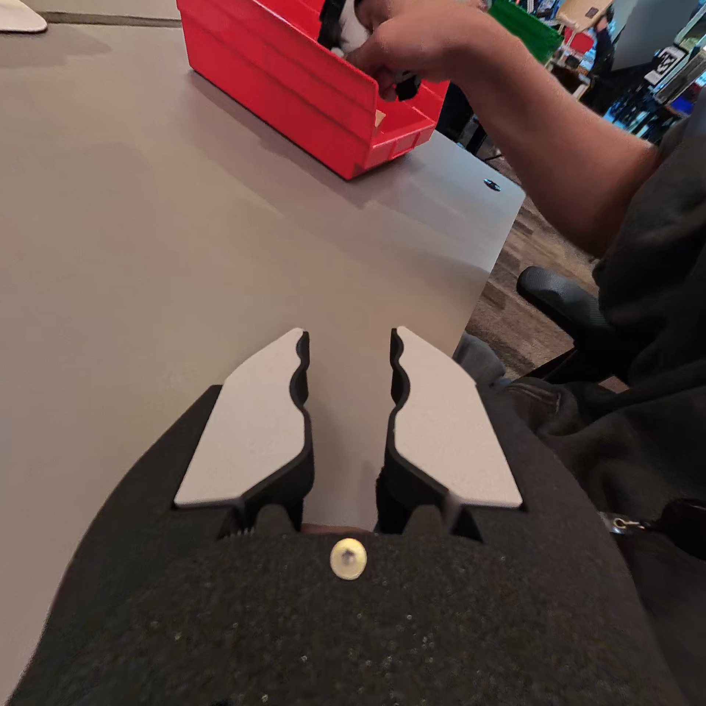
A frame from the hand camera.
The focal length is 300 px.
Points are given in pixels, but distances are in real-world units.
The Euclidean distance from pixel x=22, y=545 to pixel x=128, y=253 measures 0.18 meters.
Comparing pixel x=701, y=475 with pixel x=300, y=89, the nearer to the camera is pixel x=701, y=475.
Seen from the camera, pixel x=128, y=253 lies at a depth of 0.22 meters.
Pixel x=251, y=470 lies at a distance from pixel x=555, y=2 of about 3.67 meters.
In camera coordinates, pixel x=251, y=470 has a depth of 0.07 meters.
